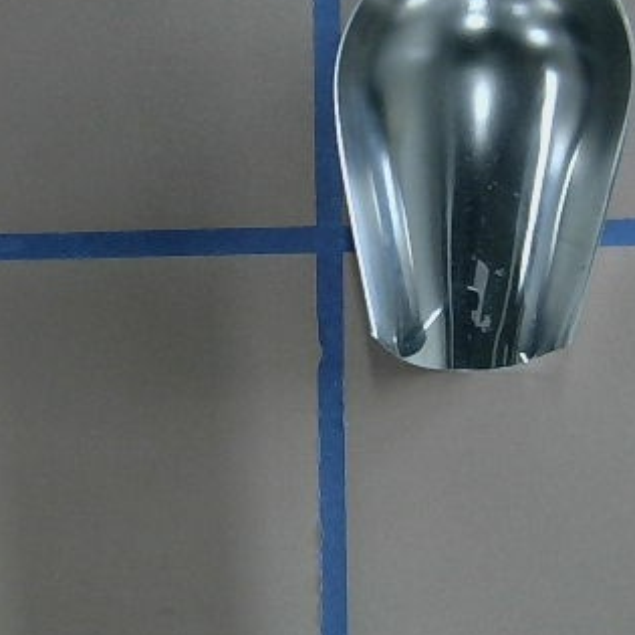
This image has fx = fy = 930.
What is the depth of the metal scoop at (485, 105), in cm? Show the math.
True size ~ 9.5 cm
Endpoints: (335, 105), (627, 105)
Size in the image = 627 - 335 = 292 px
Depth = focal length * true size / size in the image = 930 * 9.5 / 292 = 30.3 cm
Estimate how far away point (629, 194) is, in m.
0.342
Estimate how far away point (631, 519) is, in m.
0.342
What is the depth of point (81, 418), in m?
0.352
